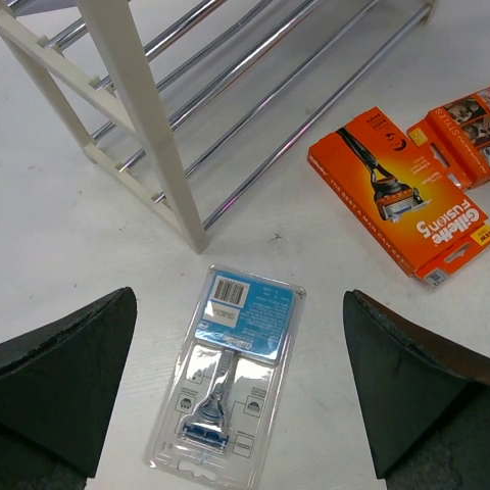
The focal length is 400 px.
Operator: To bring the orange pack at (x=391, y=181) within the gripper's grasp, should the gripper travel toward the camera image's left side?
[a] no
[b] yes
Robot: [a]
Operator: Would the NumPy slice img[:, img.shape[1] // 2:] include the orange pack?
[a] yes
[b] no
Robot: [a]
